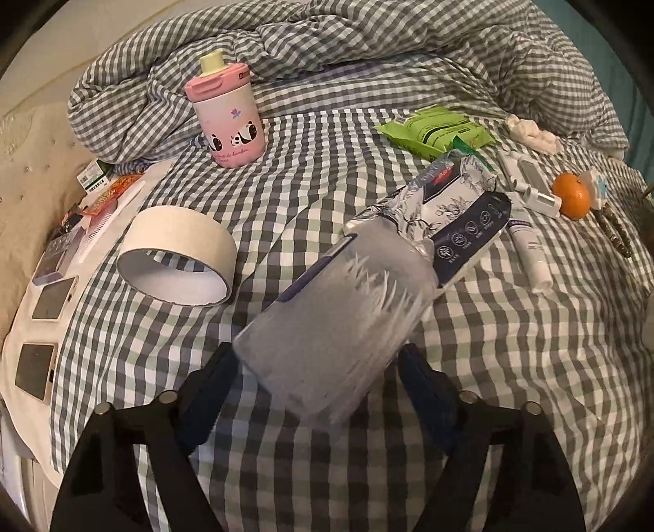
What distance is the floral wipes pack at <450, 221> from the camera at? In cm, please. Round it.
14 centimeters.
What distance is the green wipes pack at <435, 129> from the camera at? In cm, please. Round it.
22 centimeters.
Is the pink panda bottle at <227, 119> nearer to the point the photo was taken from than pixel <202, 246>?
No.
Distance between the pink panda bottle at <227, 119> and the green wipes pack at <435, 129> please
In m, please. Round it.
0.24 meters.
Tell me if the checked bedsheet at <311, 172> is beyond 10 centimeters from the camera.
Yes.
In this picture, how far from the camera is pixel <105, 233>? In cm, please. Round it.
27 centimeters.
